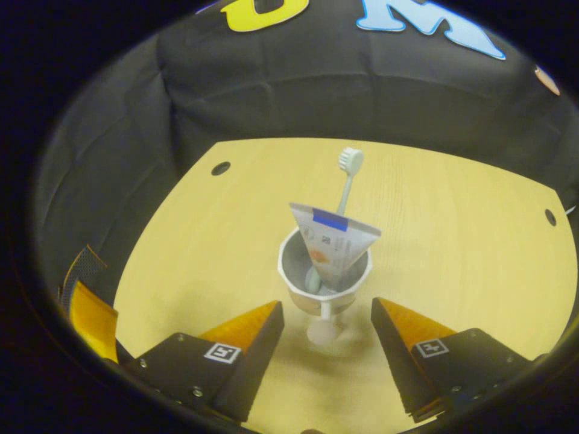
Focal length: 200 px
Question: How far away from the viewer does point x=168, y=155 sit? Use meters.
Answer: 0.623 m

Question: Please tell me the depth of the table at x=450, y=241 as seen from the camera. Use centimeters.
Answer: 21.3 cm

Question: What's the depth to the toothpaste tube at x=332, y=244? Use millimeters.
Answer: 107 mm

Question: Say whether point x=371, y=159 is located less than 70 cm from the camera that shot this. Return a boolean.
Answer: True

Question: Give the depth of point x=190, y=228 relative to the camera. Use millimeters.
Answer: 354 mm

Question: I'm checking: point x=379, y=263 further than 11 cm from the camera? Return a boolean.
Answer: True

